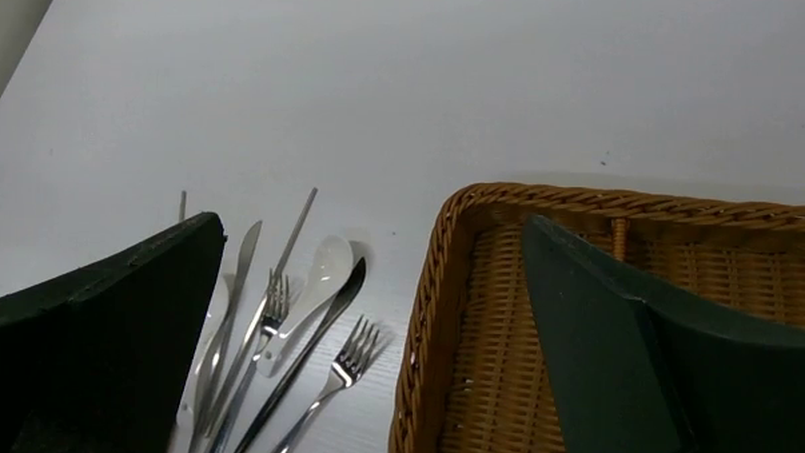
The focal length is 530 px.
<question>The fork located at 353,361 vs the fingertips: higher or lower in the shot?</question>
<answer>Lower</answer>
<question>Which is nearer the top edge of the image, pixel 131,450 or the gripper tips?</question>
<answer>The gripper tips</answer>
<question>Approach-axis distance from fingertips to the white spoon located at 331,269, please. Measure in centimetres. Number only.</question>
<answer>13.7</answer>
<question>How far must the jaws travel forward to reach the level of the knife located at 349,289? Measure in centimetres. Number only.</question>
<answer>12.4</answer>
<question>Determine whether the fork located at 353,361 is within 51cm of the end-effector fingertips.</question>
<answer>Yes</answer>
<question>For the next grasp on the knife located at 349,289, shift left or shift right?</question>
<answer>left</answer>
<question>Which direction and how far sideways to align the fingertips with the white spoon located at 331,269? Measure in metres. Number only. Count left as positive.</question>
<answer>0.045</answer>
